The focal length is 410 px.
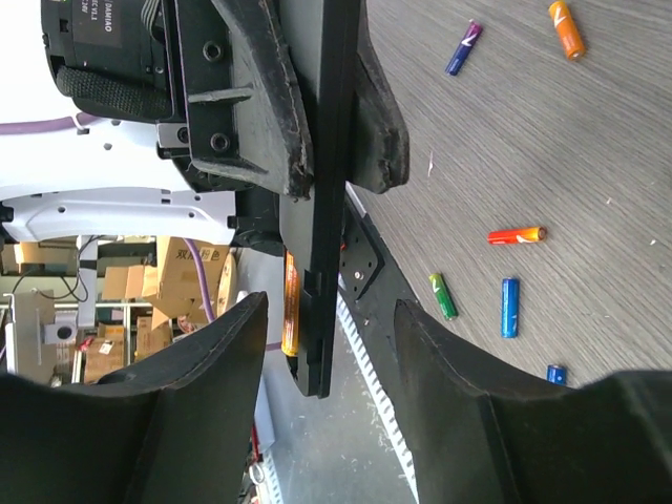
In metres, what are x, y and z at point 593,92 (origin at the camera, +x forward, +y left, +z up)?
(0.256, -0.161, 0.100)

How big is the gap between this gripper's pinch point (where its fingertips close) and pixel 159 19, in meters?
0.159

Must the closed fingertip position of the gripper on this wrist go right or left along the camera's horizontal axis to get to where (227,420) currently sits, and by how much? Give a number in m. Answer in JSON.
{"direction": "left", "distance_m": 0.022}

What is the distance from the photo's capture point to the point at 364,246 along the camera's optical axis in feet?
1.506

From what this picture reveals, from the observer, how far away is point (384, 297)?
0.436 metres

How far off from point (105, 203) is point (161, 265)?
1.967ft

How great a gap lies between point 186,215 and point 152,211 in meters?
0.030

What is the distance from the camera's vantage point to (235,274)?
88.9cm

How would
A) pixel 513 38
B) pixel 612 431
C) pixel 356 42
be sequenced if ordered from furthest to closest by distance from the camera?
pixel 513 38 → pixel 356 42 → pixel 612 431

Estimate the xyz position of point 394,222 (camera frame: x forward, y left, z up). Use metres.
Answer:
(0.431, -0.059, 0.031)

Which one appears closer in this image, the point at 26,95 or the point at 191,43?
the point at 191,43

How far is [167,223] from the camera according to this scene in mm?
393

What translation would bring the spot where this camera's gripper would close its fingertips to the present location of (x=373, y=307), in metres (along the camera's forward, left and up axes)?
(0.303, -0.042, -0.043)

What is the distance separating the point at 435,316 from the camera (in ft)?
1.218

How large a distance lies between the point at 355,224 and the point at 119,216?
24.4 cm

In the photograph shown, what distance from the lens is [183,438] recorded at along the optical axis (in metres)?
0.066

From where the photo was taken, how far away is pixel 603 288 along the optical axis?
24.6cm

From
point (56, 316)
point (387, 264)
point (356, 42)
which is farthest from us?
point (56, 316)

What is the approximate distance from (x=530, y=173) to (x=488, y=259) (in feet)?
0.235

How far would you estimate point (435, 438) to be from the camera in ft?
0.274

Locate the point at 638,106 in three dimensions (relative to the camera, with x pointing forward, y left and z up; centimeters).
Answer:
(23.3, -17.3, 8.3)

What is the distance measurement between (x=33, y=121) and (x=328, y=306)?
27.5cm

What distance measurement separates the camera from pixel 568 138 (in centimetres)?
26.9

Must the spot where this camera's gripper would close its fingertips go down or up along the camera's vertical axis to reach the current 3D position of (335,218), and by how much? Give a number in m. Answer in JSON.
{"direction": "up", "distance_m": 0.026}

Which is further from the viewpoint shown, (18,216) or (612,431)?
(18,216)

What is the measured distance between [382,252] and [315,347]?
320mm

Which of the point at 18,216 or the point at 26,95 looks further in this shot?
the point at 18,216
